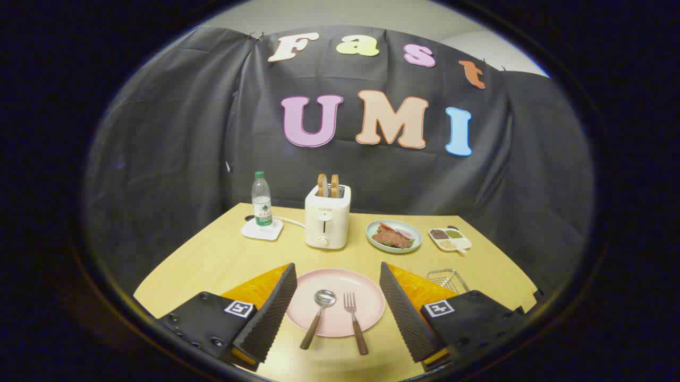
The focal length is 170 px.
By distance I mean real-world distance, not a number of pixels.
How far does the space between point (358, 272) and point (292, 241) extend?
238 mm

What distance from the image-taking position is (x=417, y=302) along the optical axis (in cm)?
7.8

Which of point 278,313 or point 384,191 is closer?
point 278,313

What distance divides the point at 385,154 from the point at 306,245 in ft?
1.943

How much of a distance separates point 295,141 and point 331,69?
0.493m

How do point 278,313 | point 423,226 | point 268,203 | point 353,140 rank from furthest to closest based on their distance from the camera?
point 353,140
point 423,226
point 268,203
point 278,313

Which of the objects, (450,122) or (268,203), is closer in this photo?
(268,203)

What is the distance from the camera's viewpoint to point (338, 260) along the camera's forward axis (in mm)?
460

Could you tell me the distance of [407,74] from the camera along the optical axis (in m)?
0.636

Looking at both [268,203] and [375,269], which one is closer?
[375,269]

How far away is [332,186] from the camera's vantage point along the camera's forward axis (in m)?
0.524

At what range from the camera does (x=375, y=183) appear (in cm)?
84.6

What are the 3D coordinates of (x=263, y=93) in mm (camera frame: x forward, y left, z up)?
(705, 436, 658)

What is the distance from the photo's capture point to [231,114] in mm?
746

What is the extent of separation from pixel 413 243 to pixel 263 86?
112.1cm

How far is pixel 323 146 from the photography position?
80.0cm

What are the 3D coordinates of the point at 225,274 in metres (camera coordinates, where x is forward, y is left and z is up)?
(0.328, 0.302, -0.224)

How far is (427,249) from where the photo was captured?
519 mm

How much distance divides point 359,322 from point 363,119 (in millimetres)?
864

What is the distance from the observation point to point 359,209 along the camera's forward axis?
0.895 meters

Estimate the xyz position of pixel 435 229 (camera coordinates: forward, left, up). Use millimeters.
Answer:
(626, -373, -145)

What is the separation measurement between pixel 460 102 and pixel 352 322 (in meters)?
1.167

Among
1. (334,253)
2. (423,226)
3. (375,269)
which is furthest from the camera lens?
(423,226)
